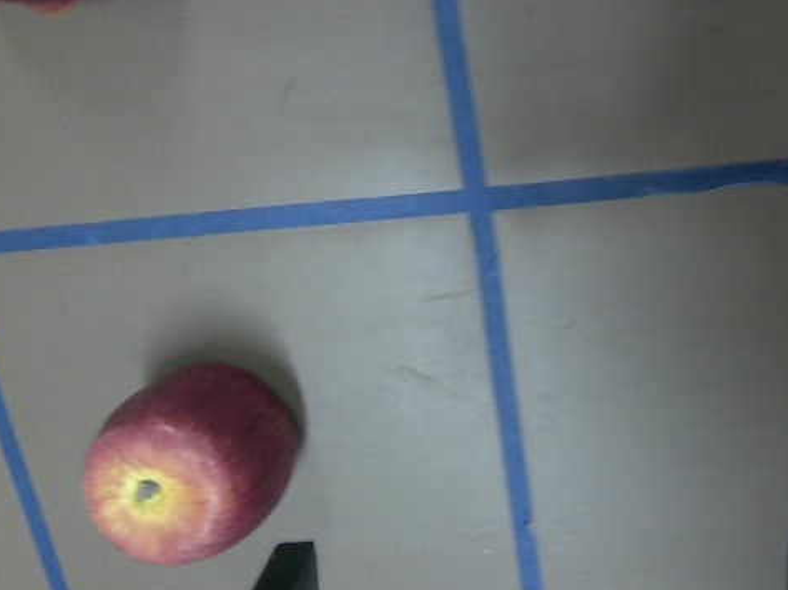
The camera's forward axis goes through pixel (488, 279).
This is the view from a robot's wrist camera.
(1) Give the red apple's location relative to the fingertip point as (x, y, z) in metres; axes follow the camera with x right, y down, z forward.
Solution: (-0.126, 0.012, 0.134)
